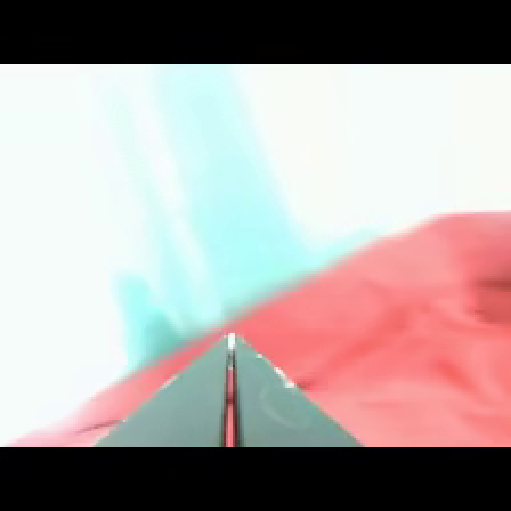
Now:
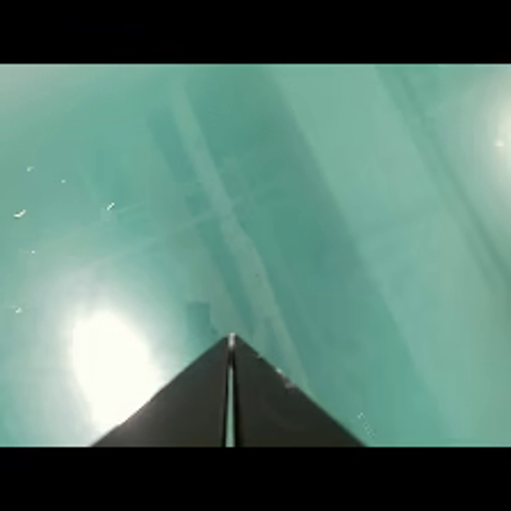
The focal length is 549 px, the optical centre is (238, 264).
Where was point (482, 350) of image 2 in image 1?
out of view
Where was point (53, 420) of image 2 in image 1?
out of view
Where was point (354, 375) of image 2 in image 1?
out of view
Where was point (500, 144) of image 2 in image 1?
out of view
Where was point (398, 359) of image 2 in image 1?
out of view
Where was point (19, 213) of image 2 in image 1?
out of view
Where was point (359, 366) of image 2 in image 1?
out of view
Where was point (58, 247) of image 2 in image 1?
out of view
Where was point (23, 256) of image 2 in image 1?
out of view
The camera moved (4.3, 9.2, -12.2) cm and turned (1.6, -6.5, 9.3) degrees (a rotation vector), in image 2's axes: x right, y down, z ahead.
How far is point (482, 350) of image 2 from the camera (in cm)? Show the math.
In image 1: out of view, so can't triangulate
Depth by eye ~ 46.0 cm
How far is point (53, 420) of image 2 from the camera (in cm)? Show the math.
In image 1: out of view, so can't triangulate
Depth by eye ~ 44.2 cm
